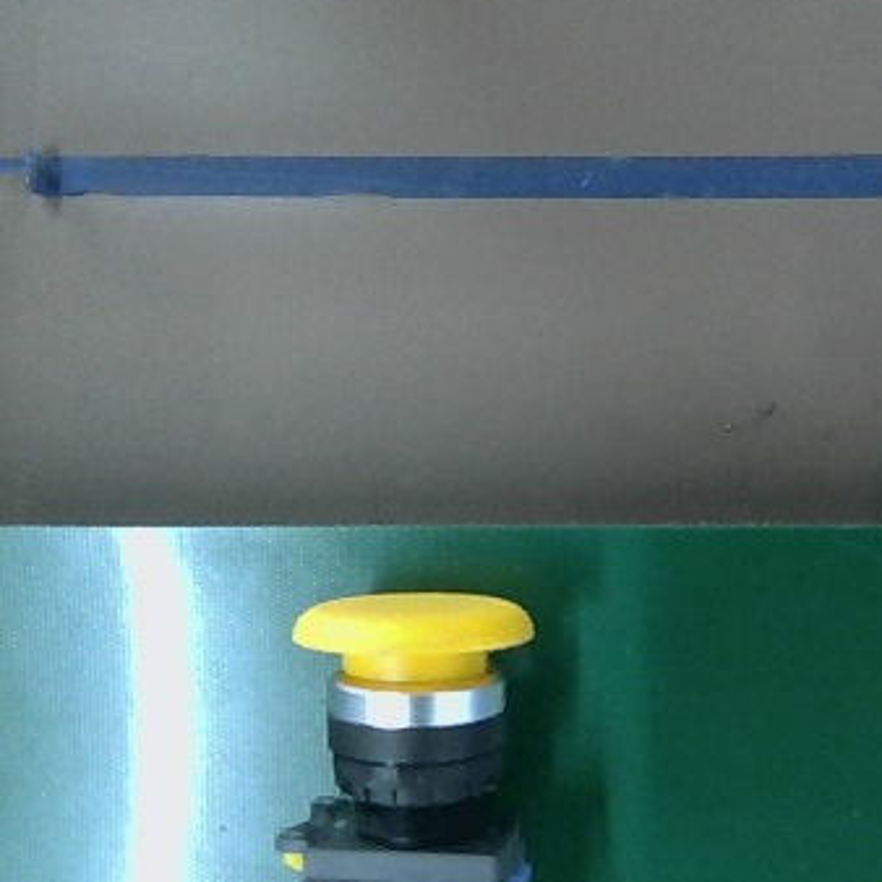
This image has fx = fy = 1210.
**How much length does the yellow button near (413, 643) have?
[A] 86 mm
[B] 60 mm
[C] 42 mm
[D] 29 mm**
[C] 42 mm

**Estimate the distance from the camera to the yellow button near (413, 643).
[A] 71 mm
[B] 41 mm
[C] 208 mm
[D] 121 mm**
[C] 208 mm

